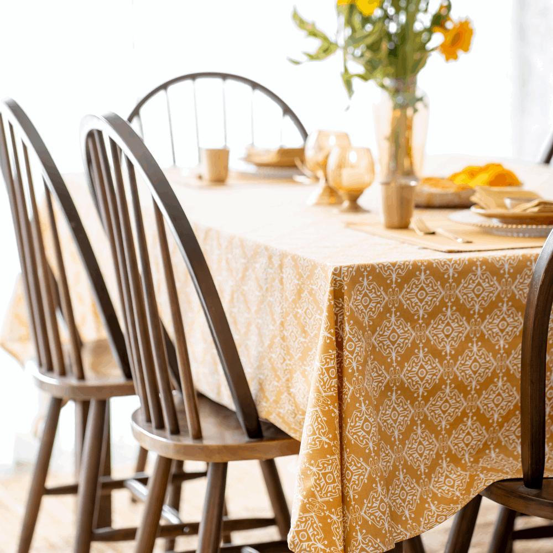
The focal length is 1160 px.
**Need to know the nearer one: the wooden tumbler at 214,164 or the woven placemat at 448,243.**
The woven placemat

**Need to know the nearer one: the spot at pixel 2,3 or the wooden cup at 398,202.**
The wooden cup at 398,202

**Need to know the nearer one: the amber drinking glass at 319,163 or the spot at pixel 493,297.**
The spot at pixel 493,297

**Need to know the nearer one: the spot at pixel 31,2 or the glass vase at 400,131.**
The glass vase at 400,131

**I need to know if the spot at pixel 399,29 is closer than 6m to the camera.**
Yes

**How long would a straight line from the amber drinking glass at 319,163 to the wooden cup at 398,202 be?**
55.2cm

